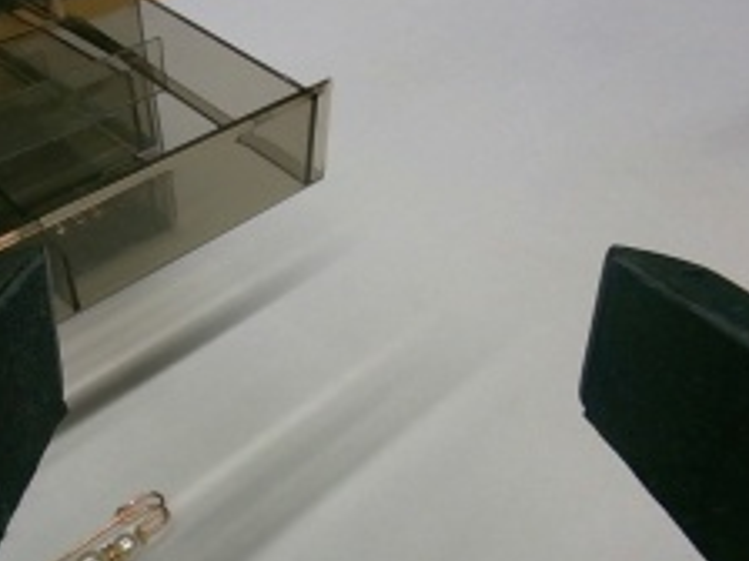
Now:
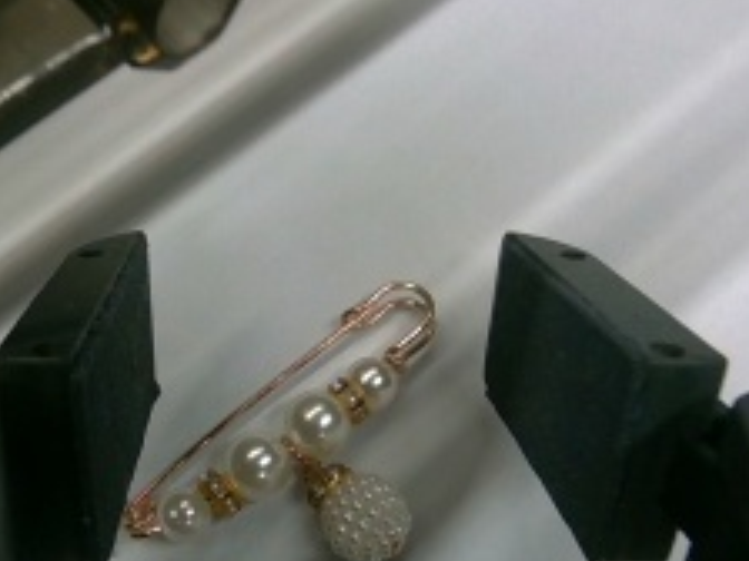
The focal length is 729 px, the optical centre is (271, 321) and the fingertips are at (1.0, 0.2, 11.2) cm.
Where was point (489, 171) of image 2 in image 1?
[211, 435]
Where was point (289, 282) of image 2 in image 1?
[90, 494]
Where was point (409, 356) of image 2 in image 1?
[151, 535]
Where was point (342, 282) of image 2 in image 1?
[122, 494]
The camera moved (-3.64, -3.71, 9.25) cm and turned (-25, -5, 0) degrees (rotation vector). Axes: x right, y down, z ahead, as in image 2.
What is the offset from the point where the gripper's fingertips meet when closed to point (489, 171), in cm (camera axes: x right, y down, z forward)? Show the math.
Match in image 1: (211, 435)
Lens distortion: small
With the camera's turn undone = (211, 435) rotated by (25, 5, 0) degrees = (275, 110)
Shift in x = 275 - 489 = -214 px
Pixels from centre = 275 - 271 = 4 px
Depth = (focal length * move right - pixels from centre * move ahead) / shift = (729 * (-3.64) - 4 * 9.25) / (-214) = (-2653.56 - 37) / (-214) = -2690.56 / (-214) = 12.6 cm
Right of the camera = (x - centre x) * depth / focal length = (489 - 271) * 12.6 / 729 = 3.8 cm
Down from the camera = (y - centre y) * depth / focal length = (171 - 321) * 12.6 / 729 = -2.6 cm
From the fingertips = (right, down, depth) - fingertips = (3.8, -2.6, 12.6) - (1.0, 0.2, 11.2) = (2.8, -2.8, 1.4) cm
Between the fingers? no
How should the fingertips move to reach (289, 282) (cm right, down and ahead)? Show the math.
Match in image 1: (90, 494)
Lens distortion: small
With the camera's turn undone = (90, 494) rotated by (25, 5, 0) degrees = (158, 170)
Shift in x = 158 - 289 = -131 px
Pixels from centre = 158 - 271 = -113 px
Depth = (focal length * move right - pixels from centre * move ahead) / shift = (729 * (-3.64) - (-113) * 9.25) / (-131) = (-2653.56 - (-1045.25)) / (-131) = -1608.31 / (-131) = 12.3 cm
Right of the camera = (x - centre x) * depth / focal length = (289 - 271) * 12.3 / 729 = 0.3 cm
Down from the camera = (y - centre y) * depth / focal length = (282 - 321) * 12.3 / 729 = -0.7 cm
From the fingertips = (right, down, depth) - fingertips = (0.3, -0.7, 12.3) - (1.0, 0.2, 11.2) = (-0.7, -0.9, 1.1) cm
Between the fingers? maybe
